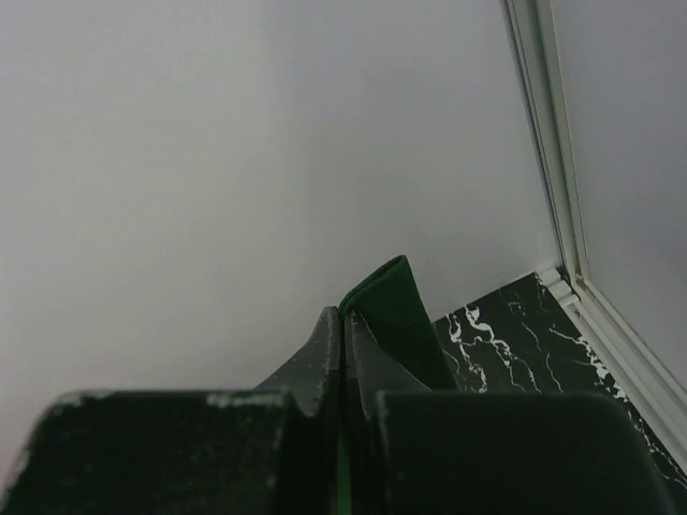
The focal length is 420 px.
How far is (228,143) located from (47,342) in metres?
0.377

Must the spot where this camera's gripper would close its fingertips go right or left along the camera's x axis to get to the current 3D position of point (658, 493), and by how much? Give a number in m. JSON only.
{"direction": "right", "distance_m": 0.024}

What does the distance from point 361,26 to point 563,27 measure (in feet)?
0.559

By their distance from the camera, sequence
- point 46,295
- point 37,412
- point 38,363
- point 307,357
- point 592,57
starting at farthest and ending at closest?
point 37,412, point 38,363, point 46,295, point 592,57, point 307,357

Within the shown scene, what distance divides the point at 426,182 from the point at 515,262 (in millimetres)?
251

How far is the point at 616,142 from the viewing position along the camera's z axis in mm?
372

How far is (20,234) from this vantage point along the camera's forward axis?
1.382 feet

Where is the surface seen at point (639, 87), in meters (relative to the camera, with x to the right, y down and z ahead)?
(0.215, -0.129, 0.306)

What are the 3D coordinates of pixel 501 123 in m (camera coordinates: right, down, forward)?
(0.171, -0.153, 0.464)

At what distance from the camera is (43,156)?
14.66 inches

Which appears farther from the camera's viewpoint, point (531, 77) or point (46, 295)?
point (46, 295)

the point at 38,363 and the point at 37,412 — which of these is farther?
the point at 37,412

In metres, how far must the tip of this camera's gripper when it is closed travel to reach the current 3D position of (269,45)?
0.294

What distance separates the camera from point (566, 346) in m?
0.597

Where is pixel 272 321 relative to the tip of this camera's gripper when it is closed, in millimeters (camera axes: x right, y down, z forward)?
(-110, 68, 470)

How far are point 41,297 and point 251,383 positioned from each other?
0.353 metres

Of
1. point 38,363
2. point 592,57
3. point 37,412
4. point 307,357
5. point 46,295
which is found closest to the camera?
point 307,357

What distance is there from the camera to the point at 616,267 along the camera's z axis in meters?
0.518

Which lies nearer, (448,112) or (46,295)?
(448,112)

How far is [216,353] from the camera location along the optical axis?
0.644 metres

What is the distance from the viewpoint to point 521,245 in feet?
2.063

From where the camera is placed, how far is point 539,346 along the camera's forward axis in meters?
0.615

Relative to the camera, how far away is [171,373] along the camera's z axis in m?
0.654

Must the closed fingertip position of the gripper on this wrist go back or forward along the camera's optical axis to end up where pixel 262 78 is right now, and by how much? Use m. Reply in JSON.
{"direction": "forward", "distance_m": 0.222}

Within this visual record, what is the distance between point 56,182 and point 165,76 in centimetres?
15.3

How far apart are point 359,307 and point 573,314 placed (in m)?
0.582

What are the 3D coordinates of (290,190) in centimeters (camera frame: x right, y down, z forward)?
(-6.3, -7.9, 46.1)
